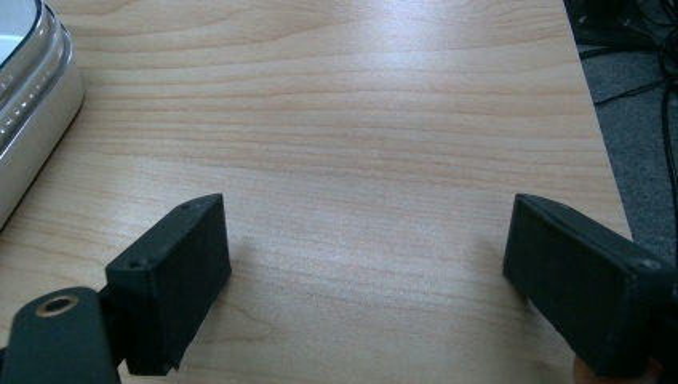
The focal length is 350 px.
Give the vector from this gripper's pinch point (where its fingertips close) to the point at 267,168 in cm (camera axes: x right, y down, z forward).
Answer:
(-3.3, -1.4, 0.6)

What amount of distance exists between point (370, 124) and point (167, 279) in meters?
0.088

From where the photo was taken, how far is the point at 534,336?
9.2 cm

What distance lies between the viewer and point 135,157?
0.122 metres

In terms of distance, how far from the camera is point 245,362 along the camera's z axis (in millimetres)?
90

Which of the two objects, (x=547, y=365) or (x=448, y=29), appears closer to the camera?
(x=547, y=365)

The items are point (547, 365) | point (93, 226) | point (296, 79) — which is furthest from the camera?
point (296, 79)

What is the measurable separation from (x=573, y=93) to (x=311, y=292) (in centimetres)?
12.4

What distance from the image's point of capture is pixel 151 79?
0.456 ft

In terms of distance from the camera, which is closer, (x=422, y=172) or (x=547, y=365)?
(x=547, y=365)

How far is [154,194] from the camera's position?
0.375 feet

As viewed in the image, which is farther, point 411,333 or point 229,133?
point 229,133

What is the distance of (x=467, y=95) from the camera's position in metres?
0.134

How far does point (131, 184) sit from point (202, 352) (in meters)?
0.061

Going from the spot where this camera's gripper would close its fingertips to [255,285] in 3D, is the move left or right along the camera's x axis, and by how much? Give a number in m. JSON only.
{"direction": "left", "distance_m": 0.033}

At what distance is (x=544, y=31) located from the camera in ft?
0.496

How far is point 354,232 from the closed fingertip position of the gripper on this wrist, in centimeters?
0.9

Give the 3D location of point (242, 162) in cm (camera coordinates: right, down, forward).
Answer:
(-3.3, -1.0, 12.0)

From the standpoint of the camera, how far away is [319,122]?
0.128 metres

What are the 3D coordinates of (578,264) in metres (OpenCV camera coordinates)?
(0.047, 0.014, 0.067)

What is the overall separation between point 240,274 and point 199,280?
28mm

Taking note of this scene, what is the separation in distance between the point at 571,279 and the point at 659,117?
1.339m

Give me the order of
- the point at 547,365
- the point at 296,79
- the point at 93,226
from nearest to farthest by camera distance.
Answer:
1. the point at 547,365
2. the point at 93,226
3. the point at 296,79

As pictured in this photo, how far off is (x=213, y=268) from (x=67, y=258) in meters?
0.058

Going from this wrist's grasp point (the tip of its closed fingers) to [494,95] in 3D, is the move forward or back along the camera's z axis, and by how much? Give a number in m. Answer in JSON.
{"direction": "forward", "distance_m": 0.021}

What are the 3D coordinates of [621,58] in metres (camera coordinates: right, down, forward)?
(0.937, -0.441, 1.143)

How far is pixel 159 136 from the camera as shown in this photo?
0.126 m
